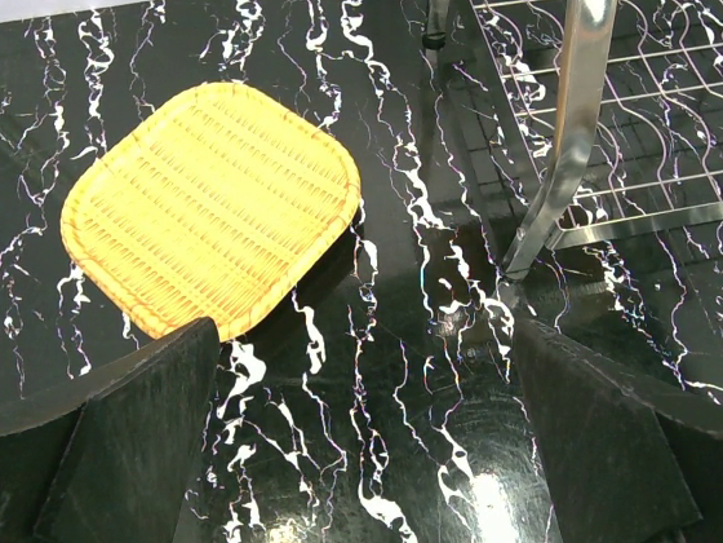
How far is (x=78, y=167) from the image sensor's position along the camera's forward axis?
45.8cm

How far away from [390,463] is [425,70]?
14.06 inches

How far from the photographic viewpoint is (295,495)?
1.121ft

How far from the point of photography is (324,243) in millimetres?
367

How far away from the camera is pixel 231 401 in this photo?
0.369 metres

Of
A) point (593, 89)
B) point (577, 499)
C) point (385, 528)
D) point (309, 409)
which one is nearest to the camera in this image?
point (577, 499)

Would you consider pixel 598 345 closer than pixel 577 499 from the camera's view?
No

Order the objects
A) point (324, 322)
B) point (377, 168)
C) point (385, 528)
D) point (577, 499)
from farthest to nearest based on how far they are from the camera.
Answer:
point (377, 168)
point (324, 322)
point (385, 528)
point (577, 499)

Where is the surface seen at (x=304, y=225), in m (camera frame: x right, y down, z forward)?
(-0.043, -0.035, 0.385)

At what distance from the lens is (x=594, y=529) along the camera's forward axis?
3.91 inches

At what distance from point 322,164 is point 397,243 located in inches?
3.43

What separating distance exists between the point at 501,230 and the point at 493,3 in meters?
0.267

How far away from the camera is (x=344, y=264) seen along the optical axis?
1.336 ft

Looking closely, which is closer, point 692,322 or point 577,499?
point 577,499

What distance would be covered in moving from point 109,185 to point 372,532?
0.330m

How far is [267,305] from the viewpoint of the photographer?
0.351 meters

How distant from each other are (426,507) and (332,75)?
38.6 centimetres

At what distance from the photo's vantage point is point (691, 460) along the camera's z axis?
6.9 centimetres

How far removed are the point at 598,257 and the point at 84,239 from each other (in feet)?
1.321

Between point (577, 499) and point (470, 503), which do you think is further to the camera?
point (470, 503)

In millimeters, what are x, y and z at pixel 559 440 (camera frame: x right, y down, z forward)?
(47, 40, 117)

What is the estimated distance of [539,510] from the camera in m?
0.330

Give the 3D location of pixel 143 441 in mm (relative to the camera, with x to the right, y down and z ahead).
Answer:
(-44, 35, 103)
